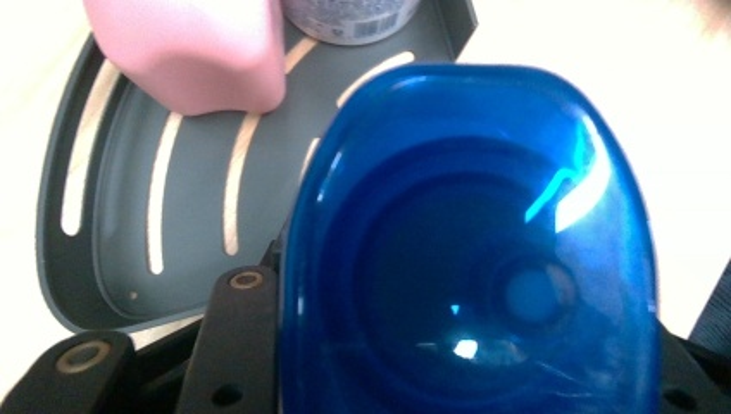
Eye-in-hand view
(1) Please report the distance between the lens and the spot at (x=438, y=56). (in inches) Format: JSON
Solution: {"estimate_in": 8.8}
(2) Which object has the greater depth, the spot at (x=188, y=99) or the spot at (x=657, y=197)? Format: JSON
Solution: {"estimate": "spot at (x=657, y=197)"}
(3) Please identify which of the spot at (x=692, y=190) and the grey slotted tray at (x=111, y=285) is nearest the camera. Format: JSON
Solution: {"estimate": "grey slotted tray at (x=111, y=285)"}
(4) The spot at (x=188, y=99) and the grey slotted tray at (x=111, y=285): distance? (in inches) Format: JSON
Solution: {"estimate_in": 4.2}
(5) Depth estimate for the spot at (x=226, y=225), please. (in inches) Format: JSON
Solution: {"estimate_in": 8.1}
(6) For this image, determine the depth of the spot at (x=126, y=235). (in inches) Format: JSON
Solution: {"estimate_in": 7.9}
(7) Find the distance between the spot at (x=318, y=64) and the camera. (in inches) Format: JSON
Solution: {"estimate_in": 8.6}
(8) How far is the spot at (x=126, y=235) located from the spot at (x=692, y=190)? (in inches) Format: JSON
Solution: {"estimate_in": 13.2}
